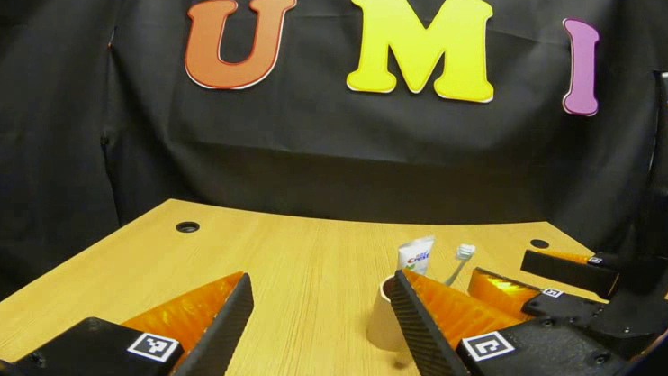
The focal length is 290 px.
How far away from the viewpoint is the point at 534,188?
628mm

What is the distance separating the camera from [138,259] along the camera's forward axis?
39.2 cm

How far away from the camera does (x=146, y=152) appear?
0.642 metres

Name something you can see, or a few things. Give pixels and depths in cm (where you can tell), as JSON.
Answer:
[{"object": "toothpaste", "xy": [415, 253]}, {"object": "table", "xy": [294, 261], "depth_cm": 47.5}, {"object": "cup", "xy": [382, 316], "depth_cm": 29.3}]

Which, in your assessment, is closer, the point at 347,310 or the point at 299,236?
the point at 347,310

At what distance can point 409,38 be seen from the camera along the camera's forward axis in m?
0.556

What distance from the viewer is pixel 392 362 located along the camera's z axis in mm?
273

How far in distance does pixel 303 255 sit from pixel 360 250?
0.354ft

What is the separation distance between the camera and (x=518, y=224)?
637mm

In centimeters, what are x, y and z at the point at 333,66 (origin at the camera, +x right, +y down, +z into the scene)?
(0.0, -30.5, 58.7)

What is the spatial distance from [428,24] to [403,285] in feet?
2.163

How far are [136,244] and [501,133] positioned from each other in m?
0.810

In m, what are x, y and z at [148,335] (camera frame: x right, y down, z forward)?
(-0.063, 0.061, 0.072)

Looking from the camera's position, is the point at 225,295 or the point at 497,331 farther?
the point at 225,295

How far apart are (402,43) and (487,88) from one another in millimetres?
234

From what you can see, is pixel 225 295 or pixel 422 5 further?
pixel 422 5

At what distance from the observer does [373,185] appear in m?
0.632

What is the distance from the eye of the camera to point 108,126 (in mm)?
567
